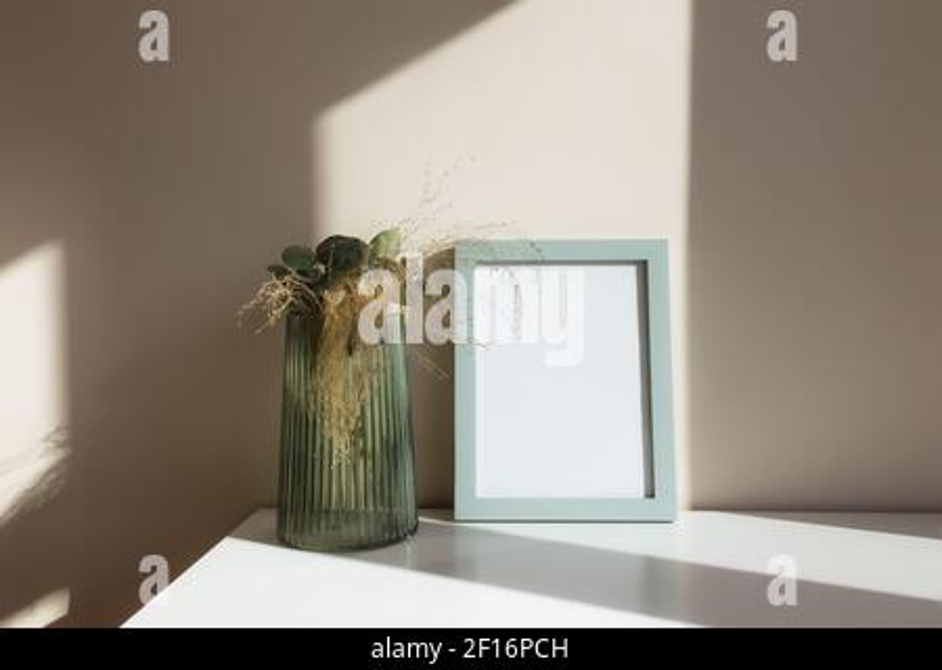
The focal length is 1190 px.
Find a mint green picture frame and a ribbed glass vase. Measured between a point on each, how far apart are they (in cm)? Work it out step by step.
Mint green picture frame: pixel (654, 386), depth ≈ 105.1 cm
Ribbed glass vase: pixel (352, 472), depth ≈ 98.2 cm
Offset across the image ≈ 26.8 cm
Depth offset = 105.1 - 98.2 = 6.9 cm
Total distance = sqrt(offset across the image^2 + depth offset^2) = sqrt(26.8^2 + 6.9^2) = 27.7 cm
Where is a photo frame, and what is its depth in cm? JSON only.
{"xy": [564, 382], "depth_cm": 106.3}
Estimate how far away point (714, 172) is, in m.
1.07
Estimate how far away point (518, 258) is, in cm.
106.4
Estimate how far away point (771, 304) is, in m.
1.08
